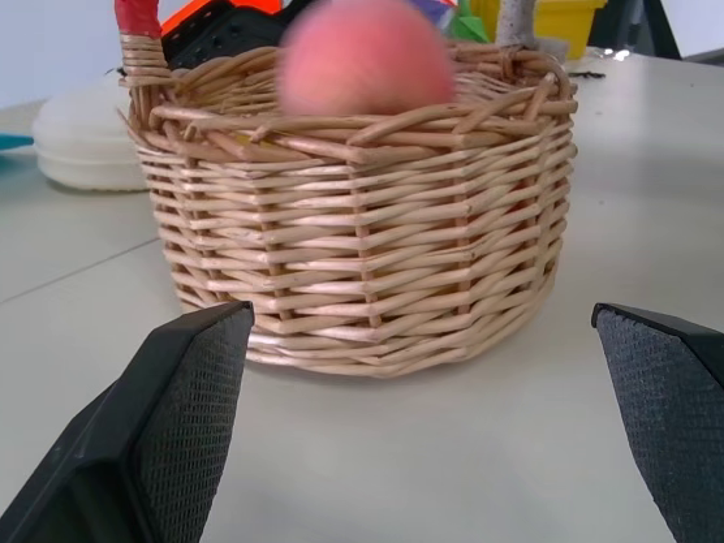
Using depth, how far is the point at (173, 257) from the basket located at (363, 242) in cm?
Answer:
9.2cm
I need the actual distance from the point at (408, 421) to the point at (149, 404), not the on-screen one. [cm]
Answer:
14.6cm
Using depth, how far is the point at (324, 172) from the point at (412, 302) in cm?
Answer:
6.0cm
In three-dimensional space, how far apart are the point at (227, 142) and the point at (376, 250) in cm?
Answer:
6.2cm
